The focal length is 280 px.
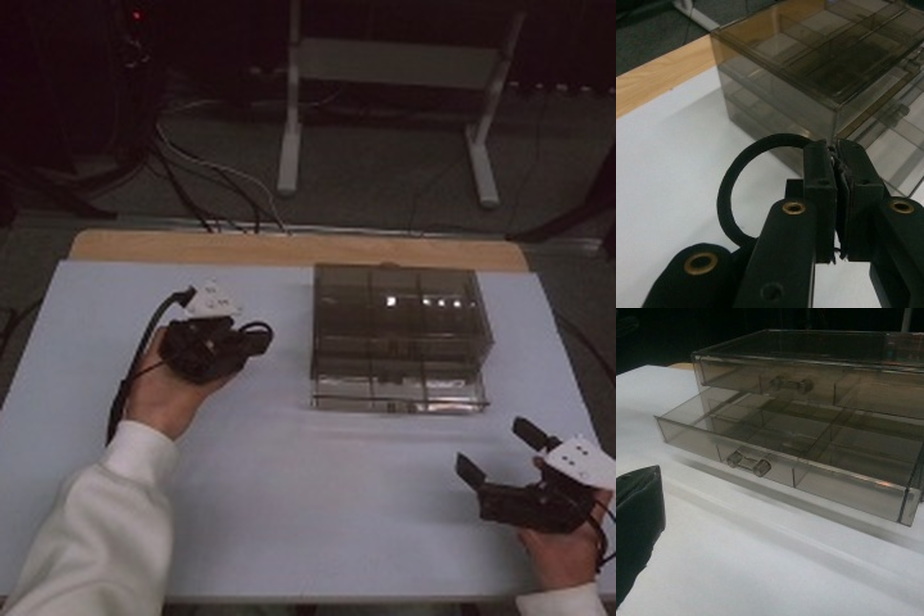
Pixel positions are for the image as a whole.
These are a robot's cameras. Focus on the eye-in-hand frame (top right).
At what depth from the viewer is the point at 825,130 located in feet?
0.635

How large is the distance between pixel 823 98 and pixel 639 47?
1.660 m

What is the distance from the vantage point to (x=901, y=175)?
0.847ft

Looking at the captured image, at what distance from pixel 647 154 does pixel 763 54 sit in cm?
15.8

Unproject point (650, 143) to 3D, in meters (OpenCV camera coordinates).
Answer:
(-0.120, -0.011, 0.299)

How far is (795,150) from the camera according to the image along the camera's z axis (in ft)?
0.816

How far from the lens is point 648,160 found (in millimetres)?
285

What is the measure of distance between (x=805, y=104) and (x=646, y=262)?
6.73 inches

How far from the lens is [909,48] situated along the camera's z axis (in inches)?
8.27

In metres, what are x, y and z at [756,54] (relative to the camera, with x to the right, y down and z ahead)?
(-0.009, -0.074, 0.209)

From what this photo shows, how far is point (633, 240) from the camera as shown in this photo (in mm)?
238

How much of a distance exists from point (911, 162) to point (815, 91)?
150 mm

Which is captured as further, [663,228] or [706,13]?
[706,13]

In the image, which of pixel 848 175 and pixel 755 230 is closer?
pixel 848 175

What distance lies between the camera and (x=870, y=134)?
260 millimetres

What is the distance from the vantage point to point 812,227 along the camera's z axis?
0.066m

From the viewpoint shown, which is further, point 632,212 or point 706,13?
point 706,13
